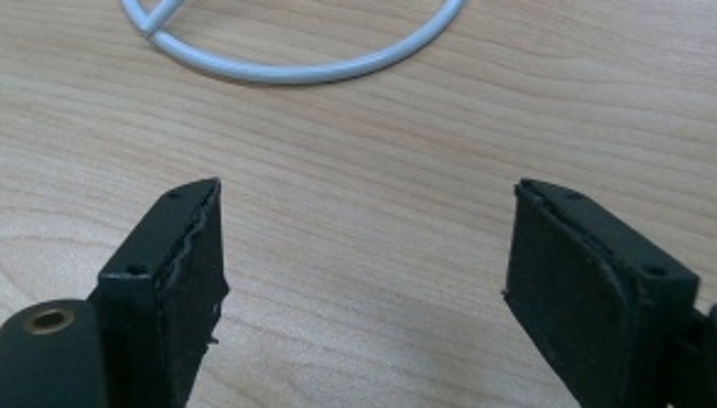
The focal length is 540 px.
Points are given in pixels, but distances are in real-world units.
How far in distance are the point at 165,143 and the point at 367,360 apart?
8.6cm

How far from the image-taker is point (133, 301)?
66mm

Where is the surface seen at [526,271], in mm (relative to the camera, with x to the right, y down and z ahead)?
(29, 12, 96)

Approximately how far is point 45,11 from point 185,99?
0.072 m

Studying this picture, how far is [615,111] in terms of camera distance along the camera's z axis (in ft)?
0.563

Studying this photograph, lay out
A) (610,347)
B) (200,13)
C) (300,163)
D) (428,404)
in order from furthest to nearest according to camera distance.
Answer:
(200,13) > (300,163) > (428,404) > (610,347)

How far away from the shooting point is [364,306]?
0.136m

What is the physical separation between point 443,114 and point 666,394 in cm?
10.9

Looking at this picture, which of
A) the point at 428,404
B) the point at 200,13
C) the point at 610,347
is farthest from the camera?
the point at 200,13

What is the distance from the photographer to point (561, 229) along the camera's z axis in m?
0.085

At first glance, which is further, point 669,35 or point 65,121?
point 669,35

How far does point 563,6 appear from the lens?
0.196 meters

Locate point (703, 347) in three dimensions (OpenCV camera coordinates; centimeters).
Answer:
(4.1, 1.7, 6.7)

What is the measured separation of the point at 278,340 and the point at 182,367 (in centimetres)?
5.6

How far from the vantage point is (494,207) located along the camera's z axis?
15.2 centimetres

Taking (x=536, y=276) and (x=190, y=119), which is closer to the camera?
(x=536, y=276)

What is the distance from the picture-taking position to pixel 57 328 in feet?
0.204

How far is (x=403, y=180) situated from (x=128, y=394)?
0.332 ft

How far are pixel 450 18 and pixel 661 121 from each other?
0.075 meters

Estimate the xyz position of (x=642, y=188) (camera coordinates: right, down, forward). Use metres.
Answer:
(0.081, -0.005, 0.158)

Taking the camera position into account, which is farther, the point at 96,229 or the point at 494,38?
the point at 494,38

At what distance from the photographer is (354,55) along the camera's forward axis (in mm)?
179

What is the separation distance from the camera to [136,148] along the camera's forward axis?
0.511ft
